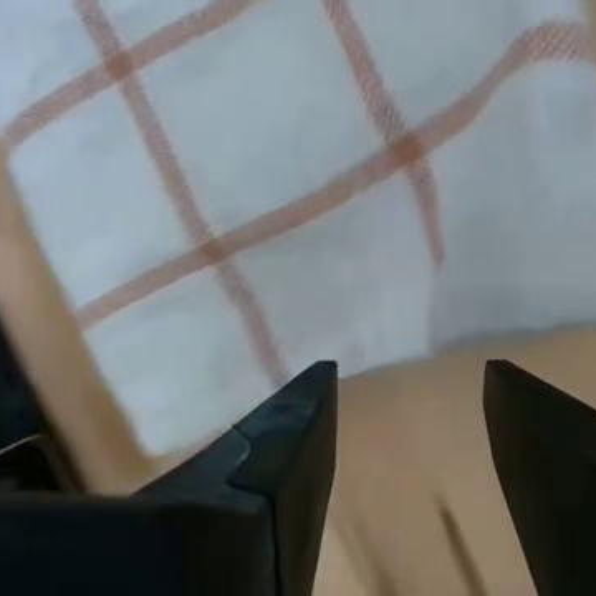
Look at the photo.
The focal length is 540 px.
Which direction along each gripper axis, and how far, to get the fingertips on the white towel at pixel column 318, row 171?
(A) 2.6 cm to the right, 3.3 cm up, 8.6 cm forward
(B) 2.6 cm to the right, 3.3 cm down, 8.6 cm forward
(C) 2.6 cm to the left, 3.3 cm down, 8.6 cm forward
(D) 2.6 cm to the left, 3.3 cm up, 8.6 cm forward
D
